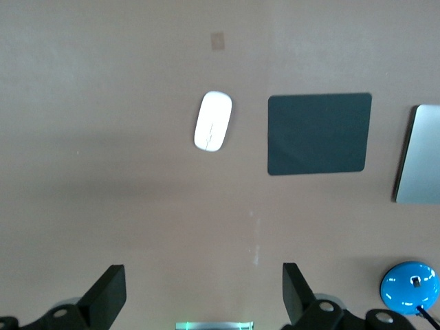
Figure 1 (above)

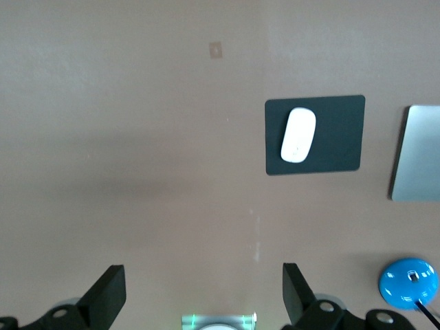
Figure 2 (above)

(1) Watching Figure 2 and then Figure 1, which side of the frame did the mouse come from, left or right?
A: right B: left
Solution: A
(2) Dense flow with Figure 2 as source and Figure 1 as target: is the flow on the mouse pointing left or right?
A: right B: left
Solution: B
